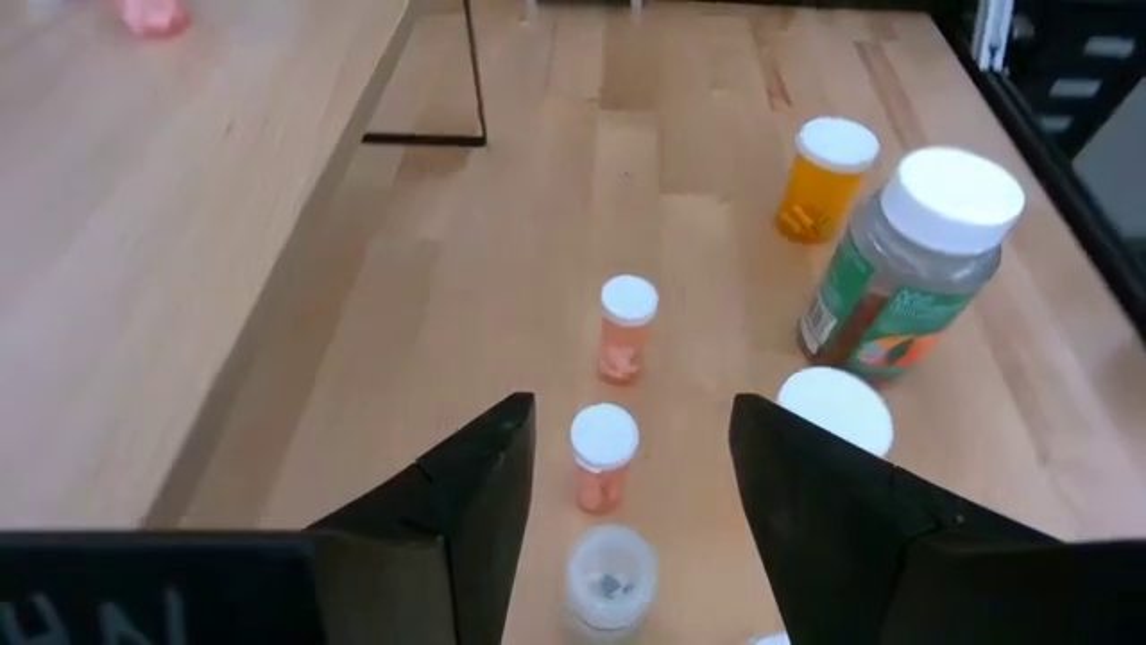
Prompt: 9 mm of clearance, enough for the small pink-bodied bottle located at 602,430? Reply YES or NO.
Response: NO.

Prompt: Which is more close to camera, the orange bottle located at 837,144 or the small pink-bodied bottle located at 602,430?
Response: The small pink-bodied bottle.

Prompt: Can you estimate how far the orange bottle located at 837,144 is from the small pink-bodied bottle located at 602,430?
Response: 24 cm.

